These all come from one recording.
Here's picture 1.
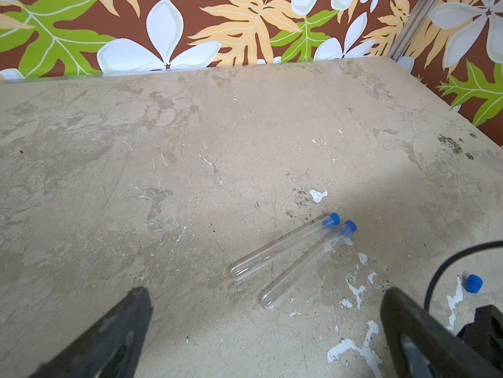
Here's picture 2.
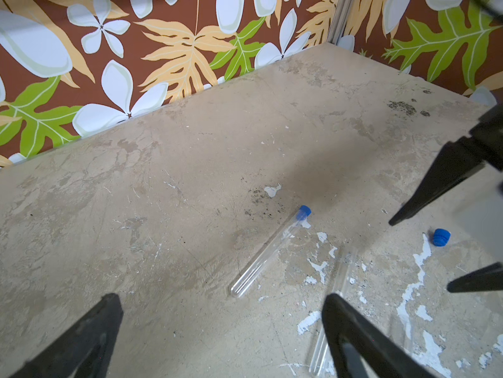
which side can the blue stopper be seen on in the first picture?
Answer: Right
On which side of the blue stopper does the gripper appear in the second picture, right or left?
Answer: Left
